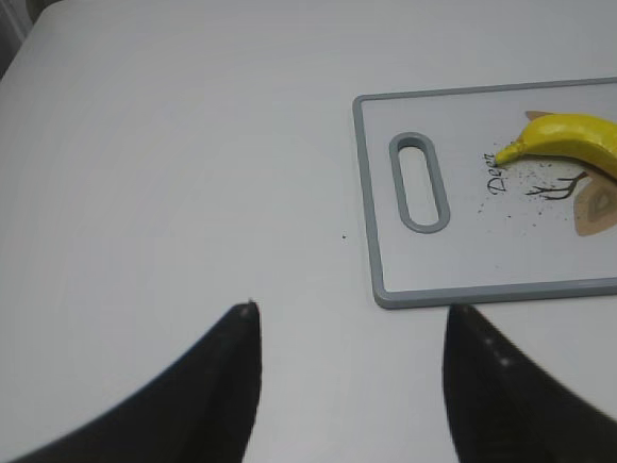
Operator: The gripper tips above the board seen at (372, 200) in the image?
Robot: No
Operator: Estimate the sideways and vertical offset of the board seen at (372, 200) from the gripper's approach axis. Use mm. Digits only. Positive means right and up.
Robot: [20, -74]
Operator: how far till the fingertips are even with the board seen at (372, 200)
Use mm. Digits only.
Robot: 302
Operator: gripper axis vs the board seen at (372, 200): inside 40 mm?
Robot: No
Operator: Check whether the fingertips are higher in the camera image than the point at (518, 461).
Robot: Yes
